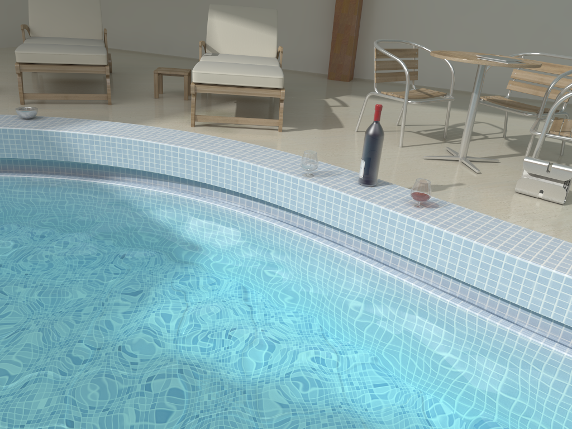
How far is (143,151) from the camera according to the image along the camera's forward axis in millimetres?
3202

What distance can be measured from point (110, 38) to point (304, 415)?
25.3 feet

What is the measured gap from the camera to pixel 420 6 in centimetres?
636

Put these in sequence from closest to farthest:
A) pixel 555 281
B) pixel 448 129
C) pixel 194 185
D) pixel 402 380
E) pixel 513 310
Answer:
1. pixel 402 380
2. pixel 555 281
3. pixel 513 310
4. pixel 194 185
5. pixel 448 129

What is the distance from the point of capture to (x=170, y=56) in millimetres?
7657

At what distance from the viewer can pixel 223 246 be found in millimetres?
2652

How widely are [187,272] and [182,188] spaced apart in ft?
3.55

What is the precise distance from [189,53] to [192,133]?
4.63 meters

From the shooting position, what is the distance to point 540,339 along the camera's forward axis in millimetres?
2083

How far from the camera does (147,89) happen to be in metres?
5.17

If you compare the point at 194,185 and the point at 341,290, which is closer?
the point at 341,290

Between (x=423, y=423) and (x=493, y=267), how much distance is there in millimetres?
801

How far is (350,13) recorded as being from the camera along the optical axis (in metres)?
6.36

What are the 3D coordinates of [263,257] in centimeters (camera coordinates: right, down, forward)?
(-12, 22, 257)

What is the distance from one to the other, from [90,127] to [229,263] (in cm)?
159

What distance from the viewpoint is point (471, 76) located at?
6466 mm

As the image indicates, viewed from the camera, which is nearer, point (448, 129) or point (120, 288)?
point (120, 288)

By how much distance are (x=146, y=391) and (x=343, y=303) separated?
3.10ft

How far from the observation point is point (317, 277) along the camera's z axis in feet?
7.98

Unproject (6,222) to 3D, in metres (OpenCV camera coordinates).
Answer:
(-1.53, 0.04, 2.72)

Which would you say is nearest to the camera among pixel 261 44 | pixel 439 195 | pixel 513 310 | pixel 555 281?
pixel 555 281

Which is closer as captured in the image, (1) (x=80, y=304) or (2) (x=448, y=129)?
(1) (x=80, y=304)

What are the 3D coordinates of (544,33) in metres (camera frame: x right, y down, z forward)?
(3.15, -2.21, 6.05)
